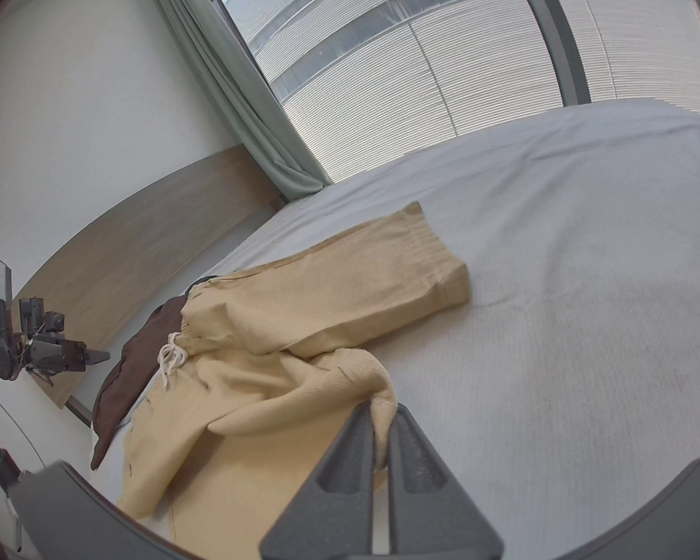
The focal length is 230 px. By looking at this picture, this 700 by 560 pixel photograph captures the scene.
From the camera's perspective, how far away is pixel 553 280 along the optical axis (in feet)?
0.373

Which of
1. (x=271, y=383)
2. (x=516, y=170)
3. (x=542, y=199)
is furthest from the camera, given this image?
(x=516, y=170)

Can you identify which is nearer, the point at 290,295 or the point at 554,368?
the point at 554,368

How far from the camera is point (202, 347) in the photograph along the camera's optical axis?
0.268 m

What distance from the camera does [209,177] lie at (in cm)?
104.4

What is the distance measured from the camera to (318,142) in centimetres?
117.5

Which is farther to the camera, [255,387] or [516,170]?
[516,170]

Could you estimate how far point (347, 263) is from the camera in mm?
282

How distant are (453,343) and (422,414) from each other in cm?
4.6

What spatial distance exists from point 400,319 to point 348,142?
122.9 cm

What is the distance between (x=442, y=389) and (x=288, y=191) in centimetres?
135.0

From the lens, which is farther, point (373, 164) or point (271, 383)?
point (373, 164)

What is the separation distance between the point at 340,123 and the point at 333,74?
0.865ft

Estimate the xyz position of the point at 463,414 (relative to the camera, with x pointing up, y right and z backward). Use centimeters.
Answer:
(-6.4, 5.2, -9.1)

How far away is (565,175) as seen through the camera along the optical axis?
7.67 inches

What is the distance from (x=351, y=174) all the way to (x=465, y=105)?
2.241 feet

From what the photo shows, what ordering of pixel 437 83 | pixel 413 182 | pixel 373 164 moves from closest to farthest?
pixel 413 182 < pixel 437 83 < pixel 373 164

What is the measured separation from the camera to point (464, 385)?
0.103 m

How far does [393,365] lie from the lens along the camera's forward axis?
138 millimetres

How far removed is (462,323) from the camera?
0.436 ft

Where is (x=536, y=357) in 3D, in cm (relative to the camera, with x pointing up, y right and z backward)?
(-3.9, 9.2, -8.9)

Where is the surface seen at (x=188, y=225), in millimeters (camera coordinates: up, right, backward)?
(250, -750, -948)

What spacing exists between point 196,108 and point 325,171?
85.5 cm
